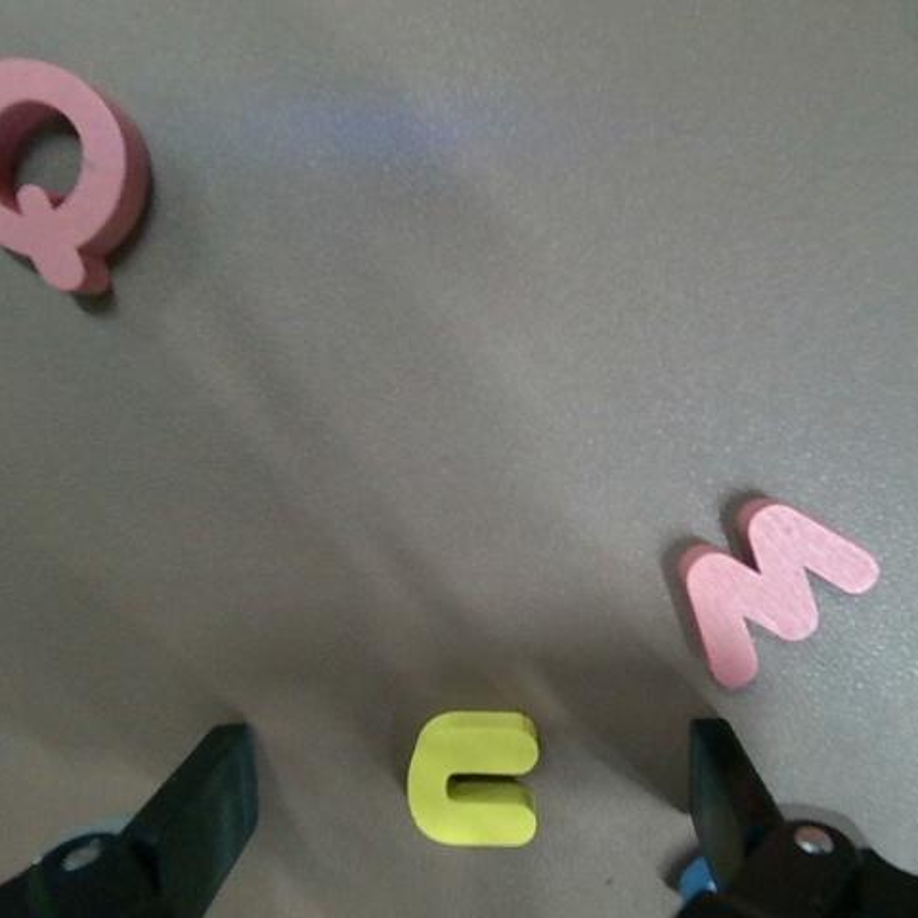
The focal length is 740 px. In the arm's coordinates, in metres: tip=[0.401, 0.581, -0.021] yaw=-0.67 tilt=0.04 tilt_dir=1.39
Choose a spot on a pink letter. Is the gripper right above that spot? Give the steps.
Pink letter: at (2, 104)
Spot straight below the gripper: (473, 731)
Error right in the picture ≈ -0.077 m
Error up in the picture ≈ 0.126 m
Picture right, in the arm's axes = (cos(yaw), sin(yaw)) = (cos(-0.67), sin(-0.67)) = (0.784, -0.621)
Picture up, in the arm's axes = (-sin(yaw), cos(yaw)) = (0.621, 0.784)
Move = error right · picture right + error up · picture up = -0.077 · (0.784, -0.621) + 0.126 · (0.621, 0.784) = (0.018, 0.147) m
Goal = tip + move = (0.401, 0.581) + (0.018, 0.147) = (0.419, 0.728) m
Distance to move = √(0.018² + 0.147²) = 0.148 m
Lined up (within 0.02 m)? 0.148 ≥ 0.02, so no
